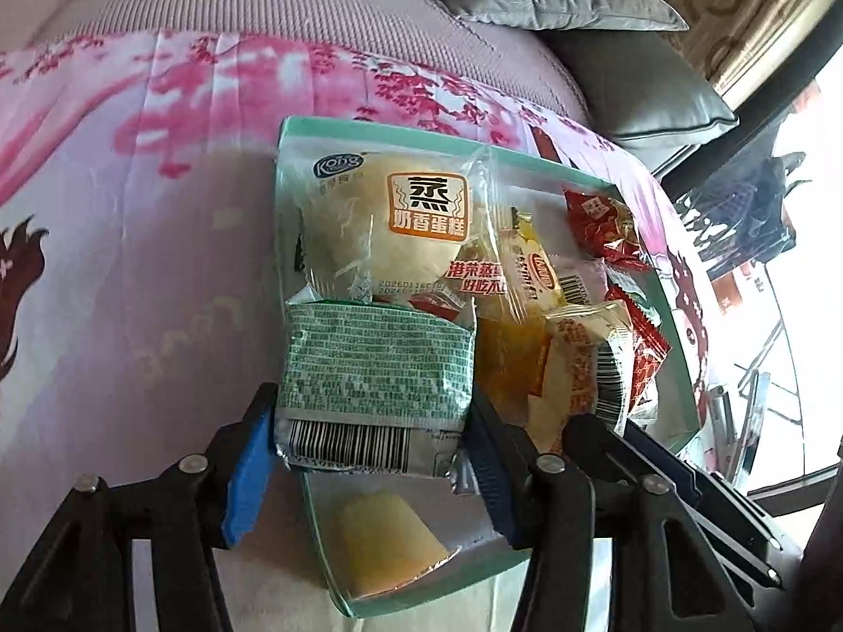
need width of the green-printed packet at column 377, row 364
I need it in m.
0.054 metres.
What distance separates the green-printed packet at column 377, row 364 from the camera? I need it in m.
0.104 metres.
